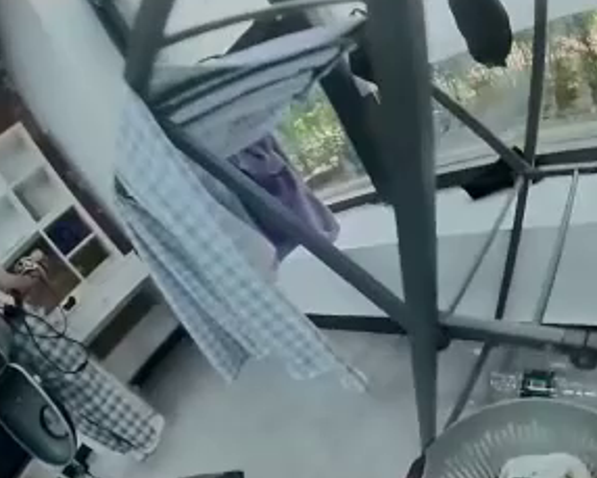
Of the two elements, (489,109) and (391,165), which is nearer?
(391,165)

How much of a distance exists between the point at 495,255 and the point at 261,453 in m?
0.96

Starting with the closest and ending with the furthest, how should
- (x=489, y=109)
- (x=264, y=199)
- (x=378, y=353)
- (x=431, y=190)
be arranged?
(x=431, y=190), (x=264, y=199), (x=489, y=109), (x=378, y=353)

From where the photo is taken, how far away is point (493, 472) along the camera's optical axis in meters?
0.40

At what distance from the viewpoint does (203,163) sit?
0.32 meters

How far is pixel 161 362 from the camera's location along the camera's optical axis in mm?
2279

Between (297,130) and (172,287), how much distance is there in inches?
36.90

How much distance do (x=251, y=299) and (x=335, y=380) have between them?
0.80 meters

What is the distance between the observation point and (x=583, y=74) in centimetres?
58.6

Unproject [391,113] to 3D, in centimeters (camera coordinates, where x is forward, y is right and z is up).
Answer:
(14.5, 4.0, 6.0)

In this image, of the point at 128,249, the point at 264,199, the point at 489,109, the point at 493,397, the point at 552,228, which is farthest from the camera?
the point at 128,249

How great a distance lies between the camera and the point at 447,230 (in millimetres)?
713

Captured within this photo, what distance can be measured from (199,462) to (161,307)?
4.982ft

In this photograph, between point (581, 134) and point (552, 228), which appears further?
point (581, 134)

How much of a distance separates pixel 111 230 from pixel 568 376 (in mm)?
2639

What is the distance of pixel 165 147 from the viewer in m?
0.29

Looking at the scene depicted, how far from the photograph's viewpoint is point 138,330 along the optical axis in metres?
2.29

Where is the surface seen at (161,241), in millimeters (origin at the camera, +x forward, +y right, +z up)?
(519, -219, 3)

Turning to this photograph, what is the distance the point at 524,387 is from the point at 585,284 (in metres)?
0.27

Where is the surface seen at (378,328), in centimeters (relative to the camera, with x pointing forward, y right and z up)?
(109.6, 28.9, -32.3)

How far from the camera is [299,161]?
1.41m

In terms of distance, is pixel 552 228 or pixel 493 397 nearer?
pixel 552 228

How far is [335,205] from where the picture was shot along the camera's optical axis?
51.12 inches
